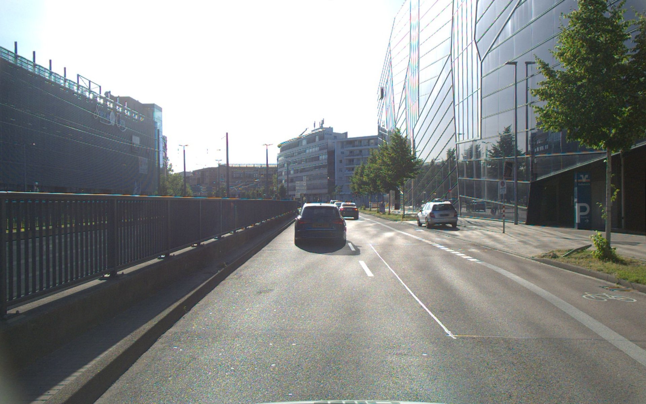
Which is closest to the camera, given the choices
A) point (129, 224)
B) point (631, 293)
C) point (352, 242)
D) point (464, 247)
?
point (129, 224)

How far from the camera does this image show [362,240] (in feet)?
66.3

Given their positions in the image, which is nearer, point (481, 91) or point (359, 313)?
point (359, 313)

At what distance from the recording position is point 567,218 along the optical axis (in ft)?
96.4

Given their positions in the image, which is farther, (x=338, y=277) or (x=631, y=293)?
(x=338, y=277)

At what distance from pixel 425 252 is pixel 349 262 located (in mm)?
3717

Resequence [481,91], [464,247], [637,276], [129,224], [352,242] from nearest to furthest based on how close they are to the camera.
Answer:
[129,224], [637,276], [464,247], [352,242], [481,91]

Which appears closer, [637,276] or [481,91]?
[637,276]

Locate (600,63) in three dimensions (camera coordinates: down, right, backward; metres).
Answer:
(-2.92, 6.17, -12.32)

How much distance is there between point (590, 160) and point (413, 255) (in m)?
16.0

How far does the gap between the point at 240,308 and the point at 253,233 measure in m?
11.9

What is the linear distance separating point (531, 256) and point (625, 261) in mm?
2954

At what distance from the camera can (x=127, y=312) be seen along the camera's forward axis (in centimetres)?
649

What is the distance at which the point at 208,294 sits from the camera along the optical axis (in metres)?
8.66

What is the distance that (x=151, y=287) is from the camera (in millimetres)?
7758

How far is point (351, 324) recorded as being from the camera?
6.63 metres

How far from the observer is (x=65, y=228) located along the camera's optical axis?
219 inches

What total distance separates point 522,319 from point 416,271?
4.76m

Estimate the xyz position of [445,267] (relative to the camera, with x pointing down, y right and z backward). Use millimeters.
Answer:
(1510, 2713, -12516)

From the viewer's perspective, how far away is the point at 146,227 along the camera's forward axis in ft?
26.9

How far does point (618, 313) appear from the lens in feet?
24.7

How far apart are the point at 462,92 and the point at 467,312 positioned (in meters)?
37.8

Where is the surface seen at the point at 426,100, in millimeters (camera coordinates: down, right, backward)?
(-9959, 10496, -57979)
